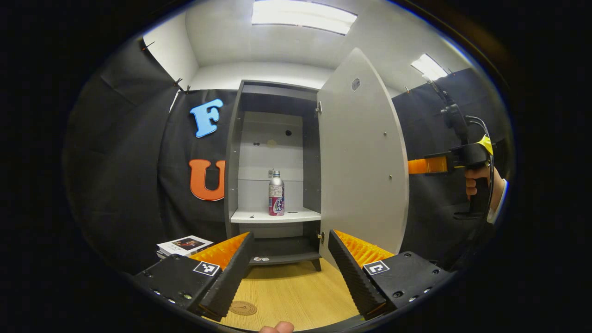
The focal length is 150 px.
- Which one is deeper in the image, the point at (367, 82) or the point at (265, 107)?
- The point at (265, 107).
- Guess how far the point at (288, 132) is from the lens. A rough figure will do.
- 833 millimeters.
- Along the viewing direction, how far away is the point at (245, 109)? A rough figure will do.
- 753 millimeters.
- Say how far the point at (288, 132) is from the point at (243, 144). A rough figure will do.
- 269 millimeters.
- How far is the point at (330, 139) from me, looking through this camera? A rough figure will do.
- 511 millimeters.
- Please compute the straight-line distance between the point at (367, 82) and the point at (265, 107). A rough figure will do.
- 547 millimeters.
